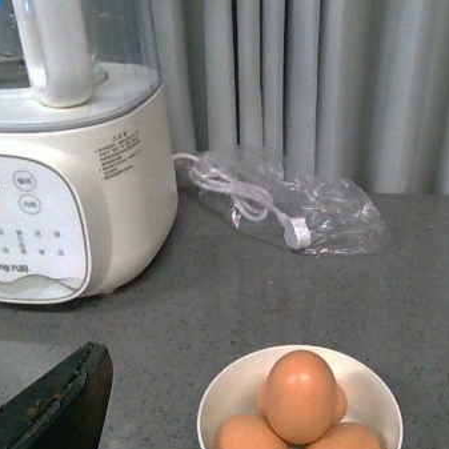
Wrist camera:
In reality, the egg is 4.7 centimetres wide.
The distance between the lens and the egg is 29.2 centimetres.
